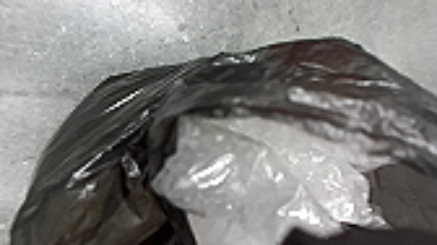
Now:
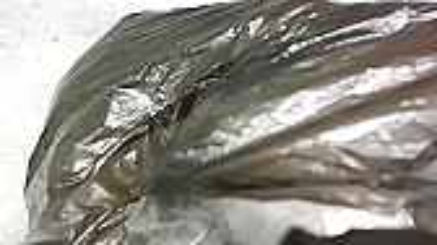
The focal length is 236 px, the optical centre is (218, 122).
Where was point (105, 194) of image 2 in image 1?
out of view
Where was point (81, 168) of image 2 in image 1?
out of view
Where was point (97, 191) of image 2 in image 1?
out of view
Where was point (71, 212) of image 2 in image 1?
out of view
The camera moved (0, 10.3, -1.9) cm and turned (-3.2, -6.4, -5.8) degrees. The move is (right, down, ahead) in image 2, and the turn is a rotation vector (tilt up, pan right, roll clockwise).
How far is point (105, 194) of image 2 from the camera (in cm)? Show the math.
Match in image 1: out of view, so can't triangulate
Depth by eye ~ 13.2 cm
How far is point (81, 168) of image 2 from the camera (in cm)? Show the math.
Match in image 1: out of view, so can't triangulate
Depth by eye ~ 13.1 cm
